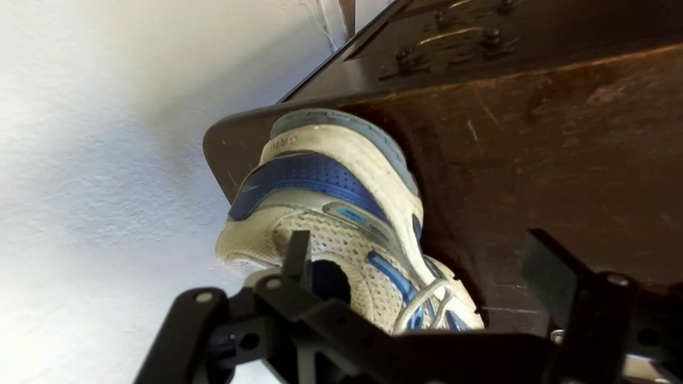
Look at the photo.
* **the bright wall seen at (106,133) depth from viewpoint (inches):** 17.5
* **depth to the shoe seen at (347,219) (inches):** 7.1
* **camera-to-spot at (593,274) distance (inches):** 4.9
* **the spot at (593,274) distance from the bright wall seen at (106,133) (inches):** 19.0
